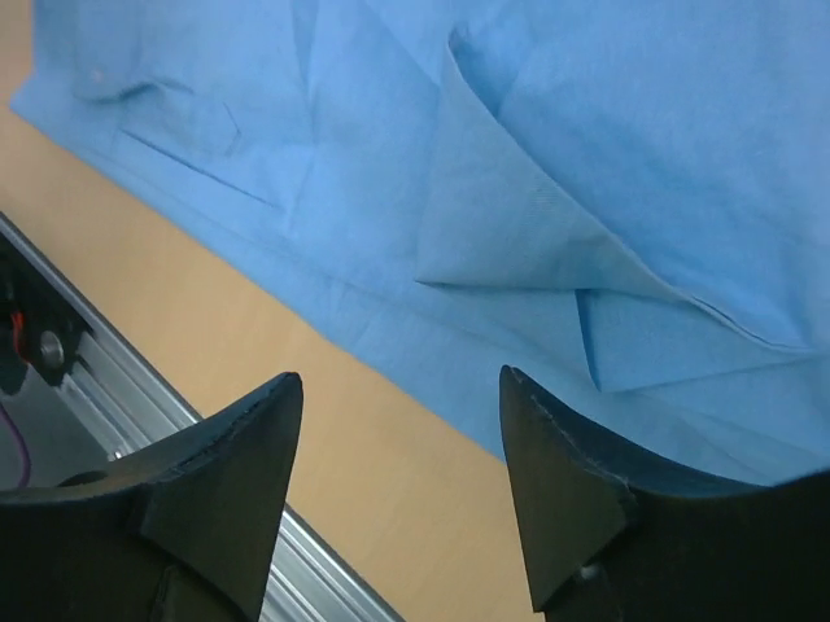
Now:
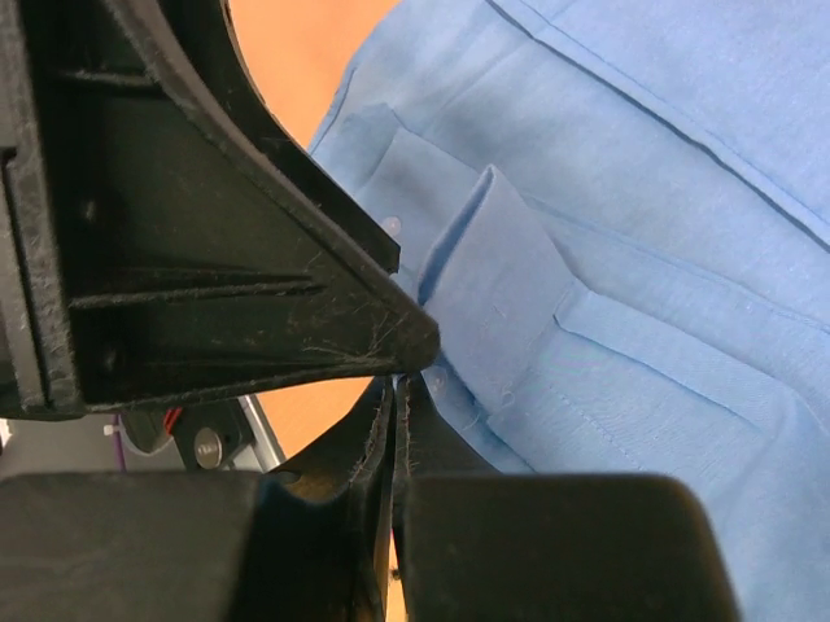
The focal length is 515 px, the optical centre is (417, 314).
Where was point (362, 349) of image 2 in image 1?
moved
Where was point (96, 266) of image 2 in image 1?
out of view
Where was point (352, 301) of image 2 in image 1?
out of view
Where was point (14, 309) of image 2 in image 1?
out of view
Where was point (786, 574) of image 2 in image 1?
[384, 142]
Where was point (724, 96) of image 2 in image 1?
out of view
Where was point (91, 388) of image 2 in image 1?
moved
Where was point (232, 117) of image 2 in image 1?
out of view
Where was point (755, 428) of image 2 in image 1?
[338, 57]
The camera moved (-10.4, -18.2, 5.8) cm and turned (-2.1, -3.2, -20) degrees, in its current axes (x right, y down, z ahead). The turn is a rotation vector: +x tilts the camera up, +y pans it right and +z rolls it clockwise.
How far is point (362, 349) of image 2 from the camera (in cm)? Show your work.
Same point in image 1: it moved, so can't triangulate
Depth by eye ≈ 12.3 cm
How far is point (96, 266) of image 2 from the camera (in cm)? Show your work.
Same point in image 1: out of view, so can't triangulate
Depth by eye ≈ 10.3 cm
